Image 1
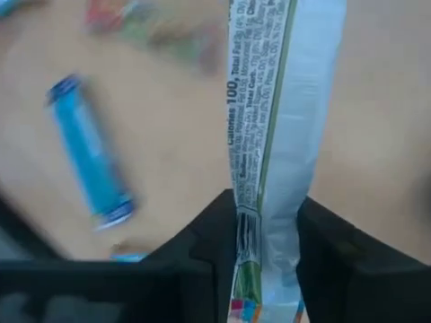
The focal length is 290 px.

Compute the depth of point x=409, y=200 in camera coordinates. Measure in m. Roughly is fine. 0.21m
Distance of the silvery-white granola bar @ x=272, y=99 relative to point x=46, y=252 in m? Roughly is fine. 0.29m
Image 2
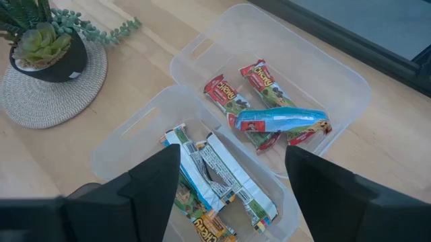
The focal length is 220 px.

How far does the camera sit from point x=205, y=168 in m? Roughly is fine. 0.28m
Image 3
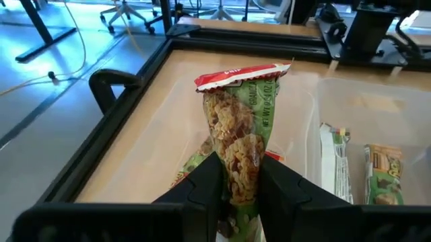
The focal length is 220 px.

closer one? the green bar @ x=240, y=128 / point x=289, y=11 the green bar @ x=240, y=128
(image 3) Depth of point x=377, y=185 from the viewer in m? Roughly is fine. 0.21m
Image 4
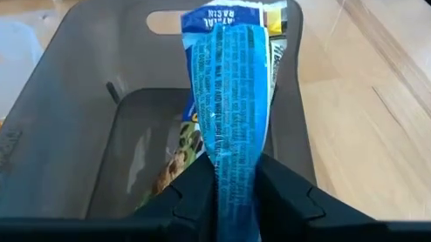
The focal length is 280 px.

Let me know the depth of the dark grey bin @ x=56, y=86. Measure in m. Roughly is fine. 0.14m
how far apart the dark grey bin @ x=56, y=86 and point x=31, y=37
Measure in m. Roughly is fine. 0.19m
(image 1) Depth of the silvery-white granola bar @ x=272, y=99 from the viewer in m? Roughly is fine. 0.08m
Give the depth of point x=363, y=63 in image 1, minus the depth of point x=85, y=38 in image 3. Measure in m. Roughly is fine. -1.96m
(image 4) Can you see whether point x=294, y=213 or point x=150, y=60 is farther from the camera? point x=150, y=60
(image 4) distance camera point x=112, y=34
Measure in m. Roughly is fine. 0.19m
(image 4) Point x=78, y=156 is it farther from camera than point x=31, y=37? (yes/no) no
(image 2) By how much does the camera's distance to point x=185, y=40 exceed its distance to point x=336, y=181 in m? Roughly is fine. 0.30m
